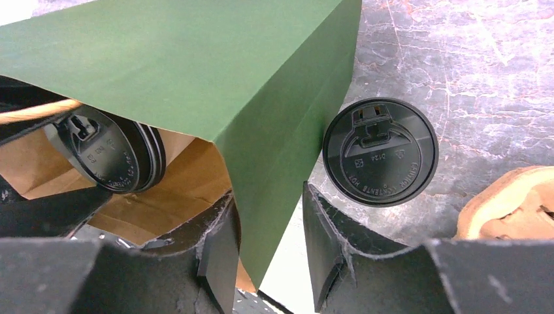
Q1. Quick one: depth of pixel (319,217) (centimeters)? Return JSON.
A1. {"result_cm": 9.6}

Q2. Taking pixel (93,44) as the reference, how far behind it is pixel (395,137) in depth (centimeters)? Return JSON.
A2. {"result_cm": 7.4}

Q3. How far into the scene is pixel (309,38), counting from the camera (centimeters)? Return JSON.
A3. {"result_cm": 14.8}

